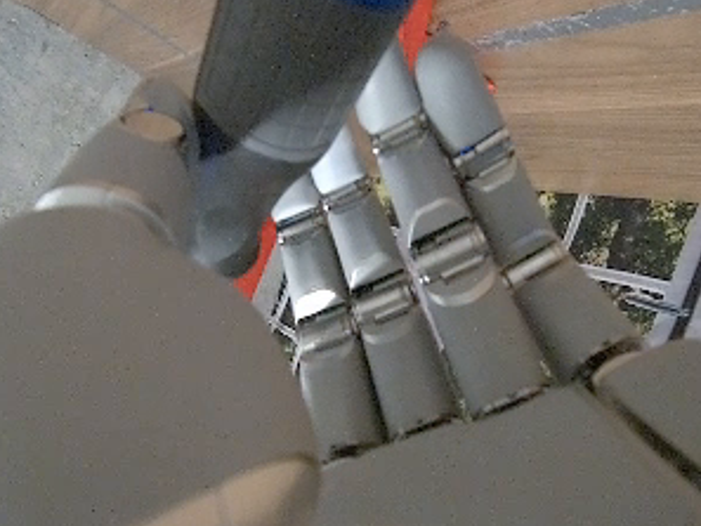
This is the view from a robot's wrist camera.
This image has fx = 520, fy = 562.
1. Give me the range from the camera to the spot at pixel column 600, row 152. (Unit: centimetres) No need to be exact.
48 centimetres
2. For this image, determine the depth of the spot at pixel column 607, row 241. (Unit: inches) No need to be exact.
22 inches
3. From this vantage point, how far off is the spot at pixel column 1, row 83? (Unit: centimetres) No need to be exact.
76 centimetres
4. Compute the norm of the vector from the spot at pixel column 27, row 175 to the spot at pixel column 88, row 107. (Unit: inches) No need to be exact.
5 inches
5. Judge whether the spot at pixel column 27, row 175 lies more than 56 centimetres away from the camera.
yes
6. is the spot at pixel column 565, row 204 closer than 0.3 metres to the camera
no
